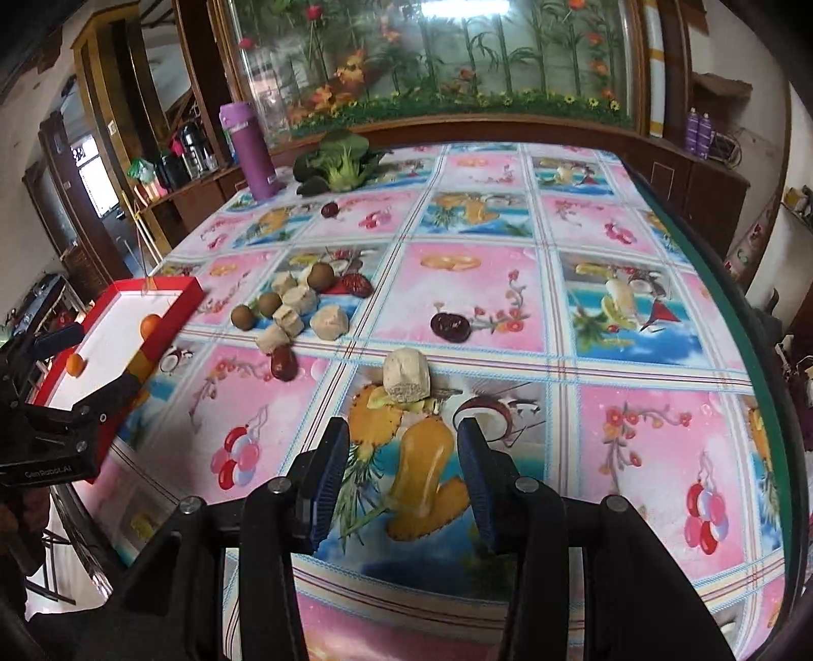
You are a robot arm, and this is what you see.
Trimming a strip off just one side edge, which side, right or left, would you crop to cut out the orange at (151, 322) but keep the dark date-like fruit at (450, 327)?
left
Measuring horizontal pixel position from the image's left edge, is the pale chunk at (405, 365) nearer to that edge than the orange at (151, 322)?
no
